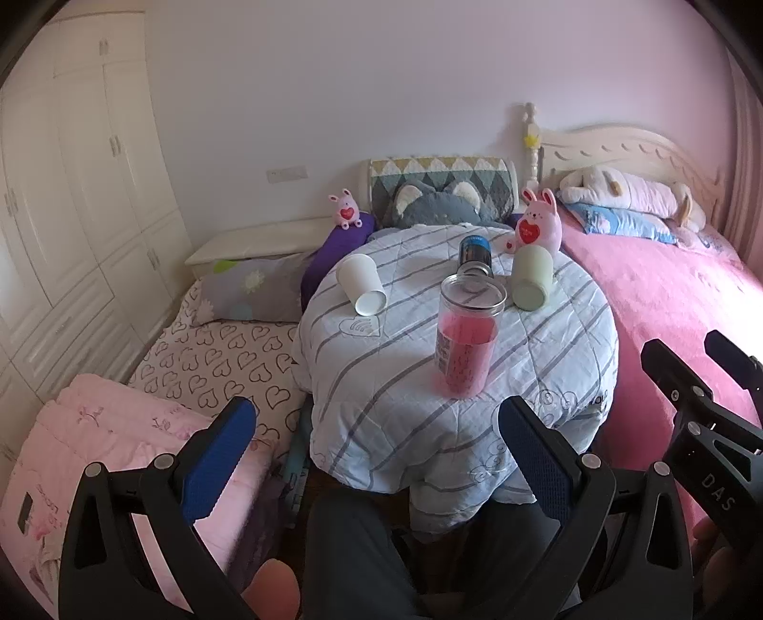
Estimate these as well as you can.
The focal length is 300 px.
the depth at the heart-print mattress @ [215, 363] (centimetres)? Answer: 104.0 centimetres
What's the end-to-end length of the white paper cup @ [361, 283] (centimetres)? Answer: 11.1 centimetres
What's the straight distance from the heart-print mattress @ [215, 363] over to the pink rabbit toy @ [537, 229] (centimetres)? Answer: 116.1 centimetres
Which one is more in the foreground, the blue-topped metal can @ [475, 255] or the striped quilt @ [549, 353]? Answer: the striped quilt
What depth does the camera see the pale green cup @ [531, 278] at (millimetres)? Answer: 406 millimetres
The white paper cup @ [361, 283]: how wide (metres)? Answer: 0.061 metres
